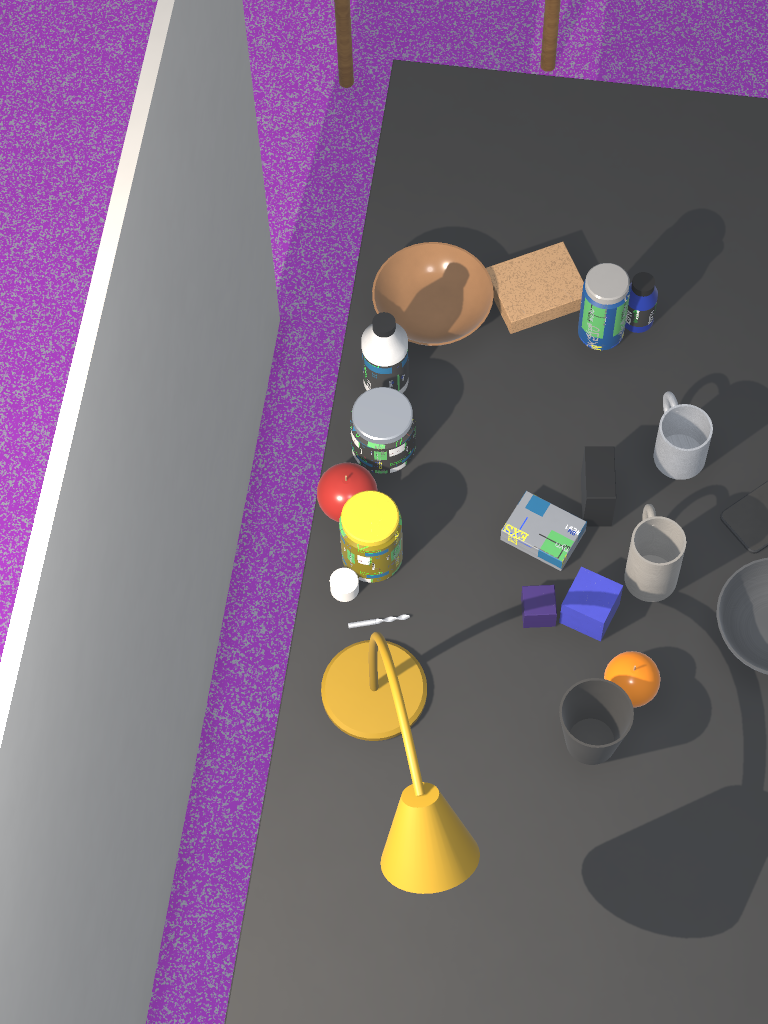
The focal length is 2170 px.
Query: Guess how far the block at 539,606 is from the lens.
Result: 2.70 metres.
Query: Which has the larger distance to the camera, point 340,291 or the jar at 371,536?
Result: Point 340,291.
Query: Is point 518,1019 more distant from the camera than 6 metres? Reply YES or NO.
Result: NO.
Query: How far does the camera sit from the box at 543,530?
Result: 2.76 metres.
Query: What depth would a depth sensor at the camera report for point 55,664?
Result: 2.40 metres.
